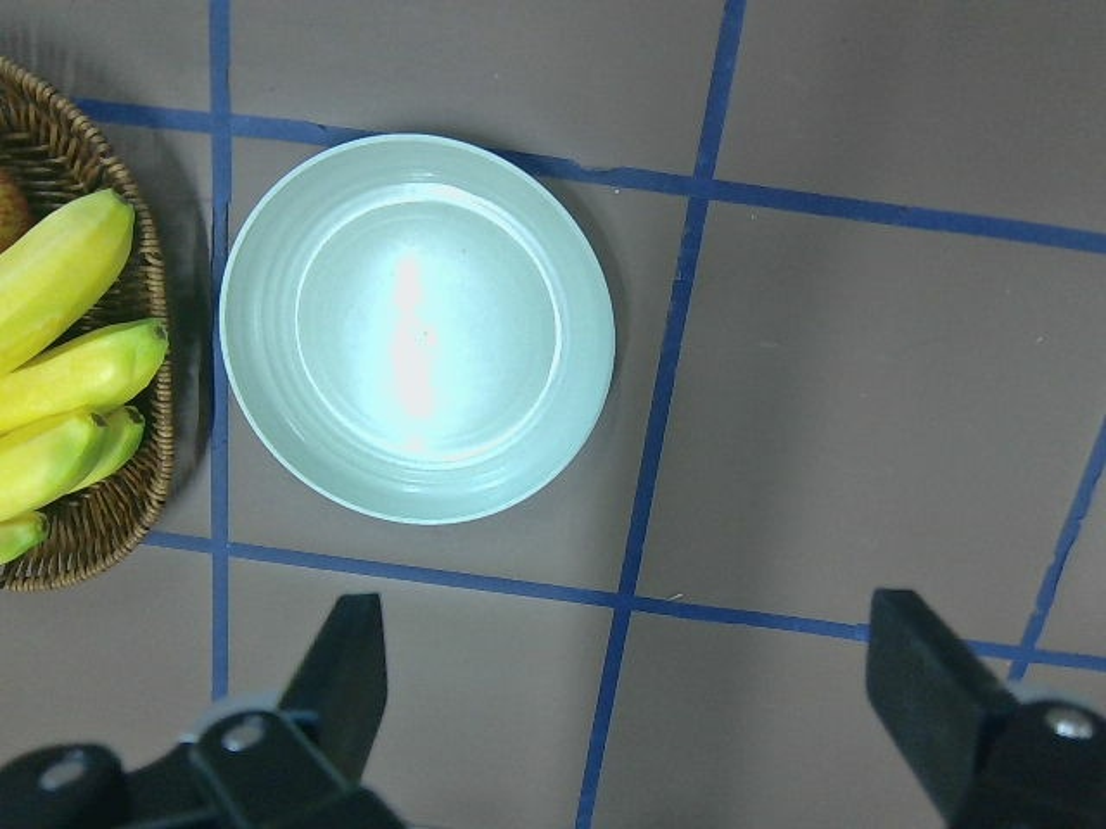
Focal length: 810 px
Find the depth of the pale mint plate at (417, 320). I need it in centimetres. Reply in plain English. The pale mint plate at (417, 320) appears at a camera distance of 41.6 cm.
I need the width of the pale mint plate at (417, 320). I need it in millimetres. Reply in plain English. Width-wise, the pale mint plate at (417, 320) comes in at 195 mm.
